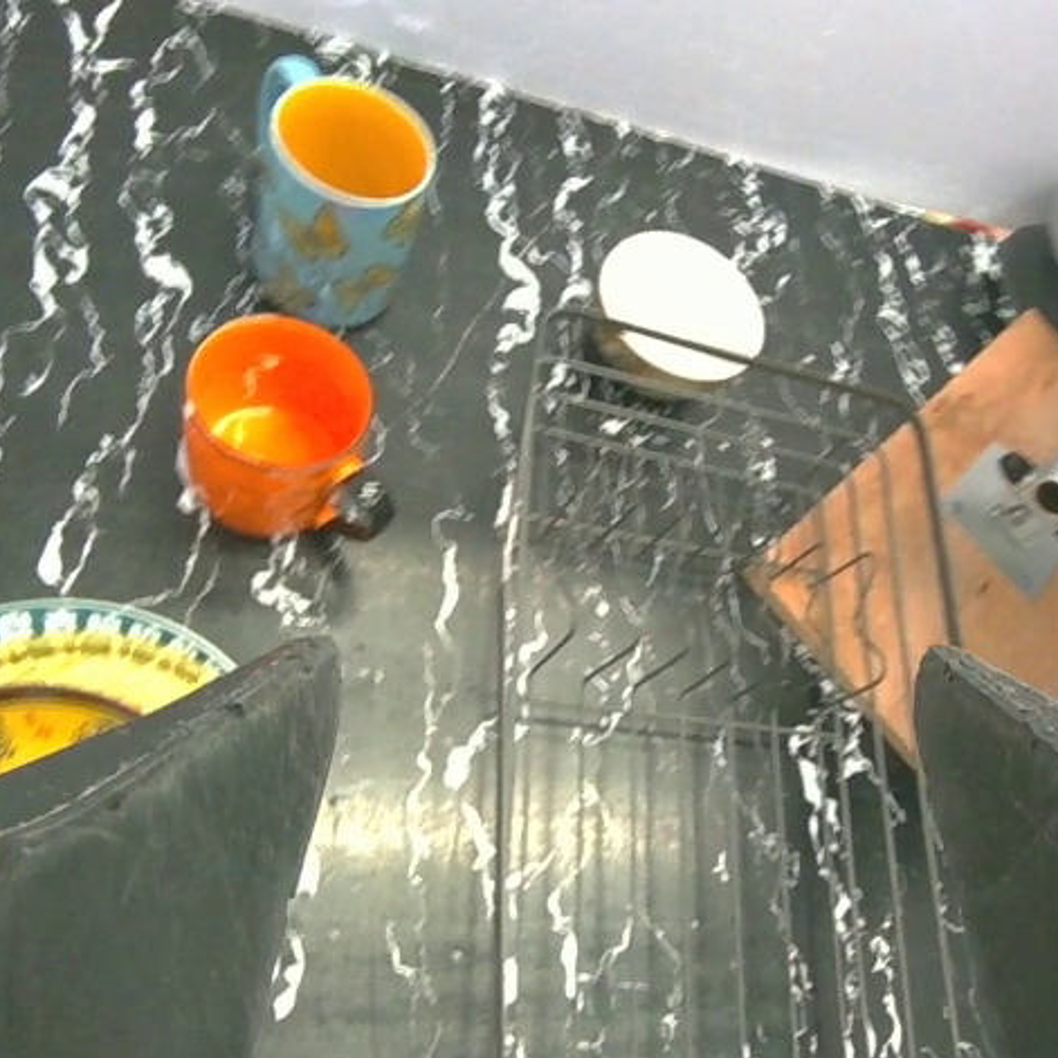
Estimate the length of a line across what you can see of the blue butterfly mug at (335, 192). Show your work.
Real size ≈ 8.8 cm
Endpoints: (258, 188), (426, 198)
Size in pixels = √((426 - 258)² + (198 - 188)²) = 168 px
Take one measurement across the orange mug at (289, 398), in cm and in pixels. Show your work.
Real size ≈ 11.0 cm
Endpoints: (289, 317), (289, 533)
Size in pixels = 533 - 317 = 216 px
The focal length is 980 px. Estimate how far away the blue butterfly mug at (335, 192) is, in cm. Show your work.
Depth = focal length × real size / size in pixels = 980 × 8.8 / 168 = 51.3 cm
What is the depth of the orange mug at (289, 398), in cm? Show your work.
Depth = focal length × real size / size in pixels = 980 × 11.0 / 216 = 49.9 cm
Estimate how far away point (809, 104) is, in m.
0.78
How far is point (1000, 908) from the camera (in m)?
0.11
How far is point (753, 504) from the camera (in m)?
0.67
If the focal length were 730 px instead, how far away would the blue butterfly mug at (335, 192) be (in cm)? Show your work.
Depth = focal length × real size / size in pixels = 730 × 8.8 / 168 = 38.2 cm
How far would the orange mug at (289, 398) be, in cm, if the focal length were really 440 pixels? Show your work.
Depth = focal length × real size / size in pixels = 440 × 11.0 / 216 = 22.4 cm
